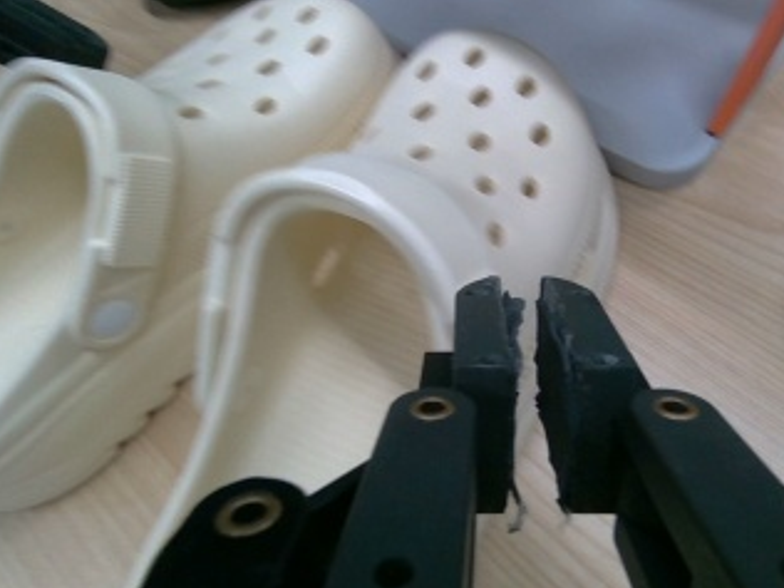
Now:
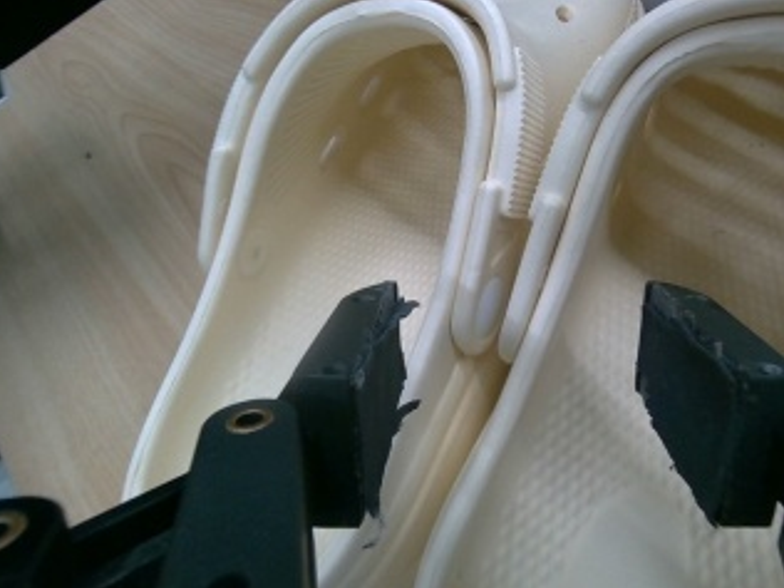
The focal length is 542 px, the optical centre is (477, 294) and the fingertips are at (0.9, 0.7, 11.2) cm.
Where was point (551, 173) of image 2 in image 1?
[212, 285]
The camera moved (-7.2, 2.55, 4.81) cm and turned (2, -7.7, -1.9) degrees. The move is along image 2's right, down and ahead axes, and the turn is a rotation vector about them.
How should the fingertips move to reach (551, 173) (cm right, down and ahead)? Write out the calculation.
Match in image 1: (212, 285)
Lens distortion: small
Without the rotation = (212, 285) rotated by (-2, 7.7, 1.9) degrees = (297, 297)
Disparity in x = 297 - 551 = -254 px
Pixels from centre = 297 - 477 = -180 px
Depth = (focal length * move right - pixels from centre * move ahead) / disparity = (542 * (-7.2) - (-180) * 4.81) / (-254) = (-3902.4 - (-865.8)) / (-254) = -3036.6 / (-254) = 12.0 cm
Right of the camera = (x - centre x) * depth / focal length = (551 - 477) * 12.0 / 542 = 1.6 cm
Down from the camera = (y - centre y) * depth / focal length = (173 - 294) * 12.0 / 542 = -2.7 cm
From the fingertips = (right, down, depth) - fingertips = (1.6, -2.7, 12.0) - (0.9, 0.7, 11.2) = (0.7, -3.4, 0.8) cm
Between the fingers? no
